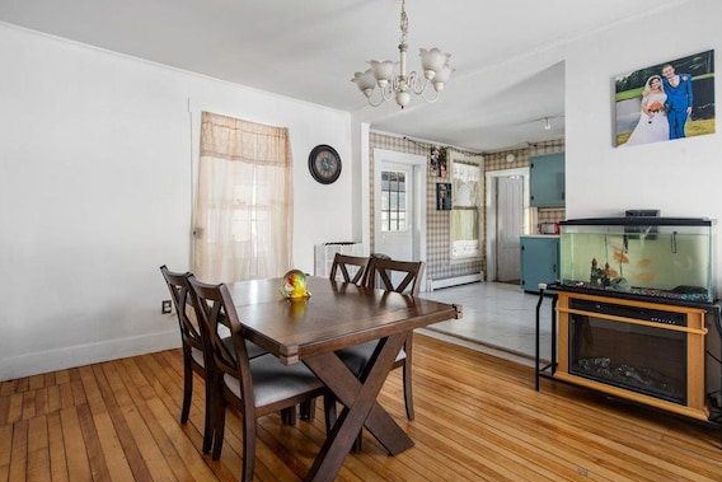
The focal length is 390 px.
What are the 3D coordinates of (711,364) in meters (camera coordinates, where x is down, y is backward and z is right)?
(0.69, -2.19, 1.96)

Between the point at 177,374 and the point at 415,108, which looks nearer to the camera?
the point at 177,374

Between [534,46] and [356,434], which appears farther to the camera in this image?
[534,46]

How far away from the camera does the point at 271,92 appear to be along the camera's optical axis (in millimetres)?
3924

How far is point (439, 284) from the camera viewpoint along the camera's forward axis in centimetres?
603

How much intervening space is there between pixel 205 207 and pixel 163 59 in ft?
4.14

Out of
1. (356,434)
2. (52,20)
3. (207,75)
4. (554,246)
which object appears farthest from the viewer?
(554,246)

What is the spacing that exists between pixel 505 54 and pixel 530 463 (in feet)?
9.38

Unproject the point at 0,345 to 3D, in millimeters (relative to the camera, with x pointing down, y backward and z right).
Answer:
(726, -2647, -2513)

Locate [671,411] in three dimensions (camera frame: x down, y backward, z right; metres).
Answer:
(0.89, -2.03, 1.61)

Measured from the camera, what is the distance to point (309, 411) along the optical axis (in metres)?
2.16

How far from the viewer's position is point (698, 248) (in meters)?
2.05

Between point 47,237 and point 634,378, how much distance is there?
3.99 meters

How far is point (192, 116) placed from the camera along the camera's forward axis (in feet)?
11.3

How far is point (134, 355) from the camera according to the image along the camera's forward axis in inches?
125

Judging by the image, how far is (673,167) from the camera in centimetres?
234

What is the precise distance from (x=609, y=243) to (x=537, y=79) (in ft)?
5.47

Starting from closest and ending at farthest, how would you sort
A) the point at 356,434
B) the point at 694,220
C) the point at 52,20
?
the point at 356,434 < the point at 694,220 < the point at 52,20

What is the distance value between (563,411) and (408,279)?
119 cm

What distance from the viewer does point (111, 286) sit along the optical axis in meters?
3.06

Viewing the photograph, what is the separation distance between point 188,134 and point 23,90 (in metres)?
1.13

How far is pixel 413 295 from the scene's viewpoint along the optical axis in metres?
2.10

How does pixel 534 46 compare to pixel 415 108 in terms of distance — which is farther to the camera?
pixel 415 108
